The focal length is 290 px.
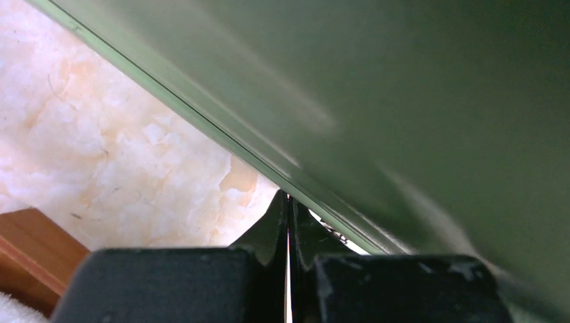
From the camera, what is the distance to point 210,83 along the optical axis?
10.7 cm

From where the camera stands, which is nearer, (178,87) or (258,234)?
(258,234)

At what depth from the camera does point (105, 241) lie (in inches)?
9.12

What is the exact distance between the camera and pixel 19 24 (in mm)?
223

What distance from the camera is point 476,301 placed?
0.03m

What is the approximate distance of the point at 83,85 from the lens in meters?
0.23

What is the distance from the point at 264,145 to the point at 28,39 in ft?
0.79

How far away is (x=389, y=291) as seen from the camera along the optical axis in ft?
0.10

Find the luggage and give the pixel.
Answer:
[403,81]

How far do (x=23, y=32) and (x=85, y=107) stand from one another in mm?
72

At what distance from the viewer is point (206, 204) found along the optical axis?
243 mm

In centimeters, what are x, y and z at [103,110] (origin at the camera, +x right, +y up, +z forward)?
(-15.0, 4.1, 23.2)

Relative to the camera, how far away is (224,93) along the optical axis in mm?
108

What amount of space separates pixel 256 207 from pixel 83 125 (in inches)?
6.04

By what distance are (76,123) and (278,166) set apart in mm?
202

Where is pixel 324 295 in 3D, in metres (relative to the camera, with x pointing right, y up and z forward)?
(0.004, -0.016, 0.036)

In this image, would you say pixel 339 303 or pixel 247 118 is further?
pixel 247 118
